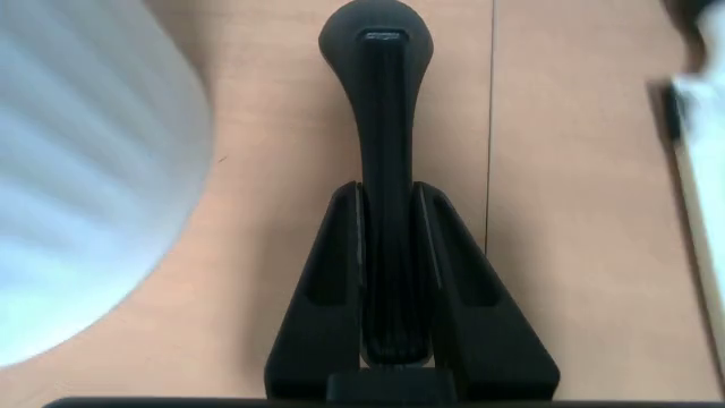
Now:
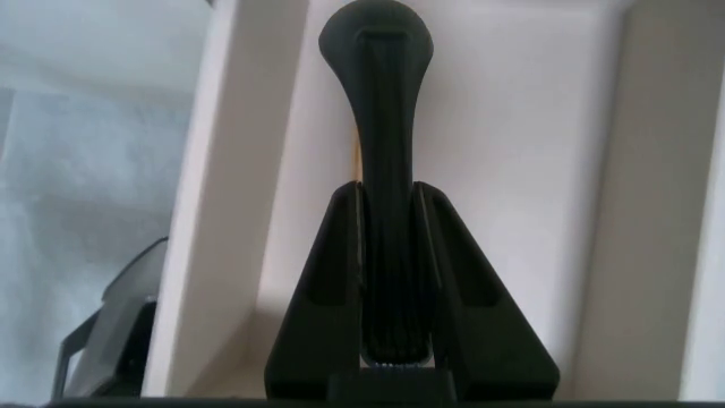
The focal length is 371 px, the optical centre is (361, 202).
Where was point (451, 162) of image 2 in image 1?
out of view
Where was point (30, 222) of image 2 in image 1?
out of view
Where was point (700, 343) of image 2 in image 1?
out of view
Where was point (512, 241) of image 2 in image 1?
out of view
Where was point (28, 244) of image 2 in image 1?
out of view
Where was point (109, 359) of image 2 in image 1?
out of view
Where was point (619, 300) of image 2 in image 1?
out of view
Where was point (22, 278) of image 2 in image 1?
out of view
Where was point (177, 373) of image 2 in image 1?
out of view
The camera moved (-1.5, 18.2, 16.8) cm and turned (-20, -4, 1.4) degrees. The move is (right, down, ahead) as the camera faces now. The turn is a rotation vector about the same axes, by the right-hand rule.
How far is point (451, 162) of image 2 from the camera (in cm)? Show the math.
In image 1: out of view, so can't triangulate
Depth ~ 36.7 cm
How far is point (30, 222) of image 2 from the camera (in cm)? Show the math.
In image 1: out of view, so can't triangulate
Depth ~ 93.4 cm
